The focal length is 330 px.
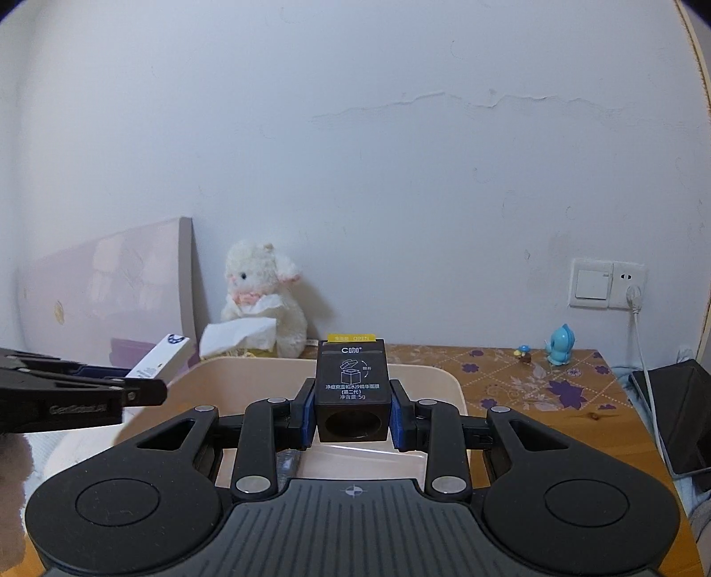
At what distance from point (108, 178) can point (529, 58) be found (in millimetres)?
1074

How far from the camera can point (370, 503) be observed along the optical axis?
2.08 inches

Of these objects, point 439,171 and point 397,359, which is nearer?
point 439,171

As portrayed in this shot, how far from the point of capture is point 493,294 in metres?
0.554

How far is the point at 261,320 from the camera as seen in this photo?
1.643ft

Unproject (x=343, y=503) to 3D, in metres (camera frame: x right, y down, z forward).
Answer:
(-0.002, 0.034, 0.053)

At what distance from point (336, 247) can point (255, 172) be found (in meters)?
0.226

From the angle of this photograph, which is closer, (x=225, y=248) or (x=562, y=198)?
(x=562, y=198)

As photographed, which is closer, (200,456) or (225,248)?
(200,456)

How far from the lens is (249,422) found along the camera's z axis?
83mm

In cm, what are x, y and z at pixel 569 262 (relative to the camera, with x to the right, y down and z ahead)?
(37.9, -8.7, 49.3)

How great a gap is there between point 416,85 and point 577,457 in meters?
0.585

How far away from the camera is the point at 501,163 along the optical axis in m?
0.473

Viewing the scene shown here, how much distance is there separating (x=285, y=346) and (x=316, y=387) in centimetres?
46.6

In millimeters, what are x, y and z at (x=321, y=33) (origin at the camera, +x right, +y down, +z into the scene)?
(-62, -527, 463)

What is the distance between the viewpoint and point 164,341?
8.89 inches

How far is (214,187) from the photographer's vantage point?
63.3cm

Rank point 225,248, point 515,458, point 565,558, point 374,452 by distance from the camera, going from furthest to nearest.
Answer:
1. point 225,248
2. point 374,452
3. point 515,458
4. point 565,558

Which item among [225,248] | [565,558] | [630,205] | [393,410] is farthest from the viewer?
[225,248]

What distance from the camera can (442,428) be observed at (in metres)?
0.082

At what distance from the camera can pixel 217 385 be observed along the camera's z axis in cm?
37.5

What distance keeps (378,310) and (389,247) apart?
12.1 centimetres

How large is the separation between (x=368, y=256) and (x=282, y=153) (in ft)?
0.846
